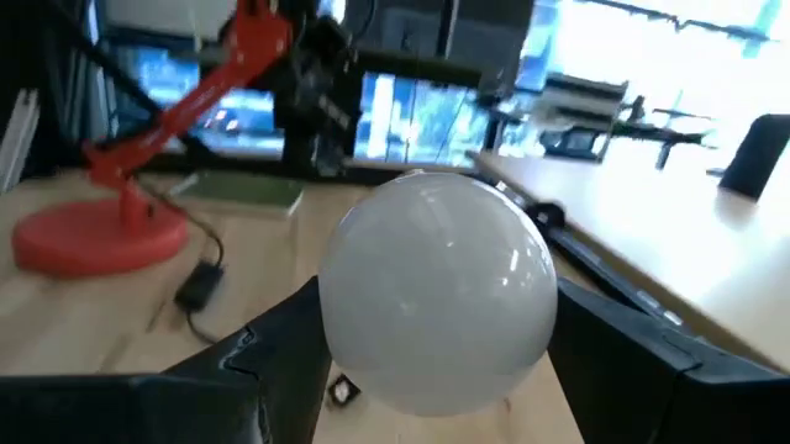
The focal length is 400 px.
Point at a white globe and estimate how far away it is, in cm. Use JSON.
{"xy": [437, 278], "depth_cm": 8.2}
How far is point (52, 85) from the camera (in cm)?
56.1
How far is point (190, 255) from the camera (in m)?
0.424
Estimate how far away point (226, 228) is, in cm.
49.7
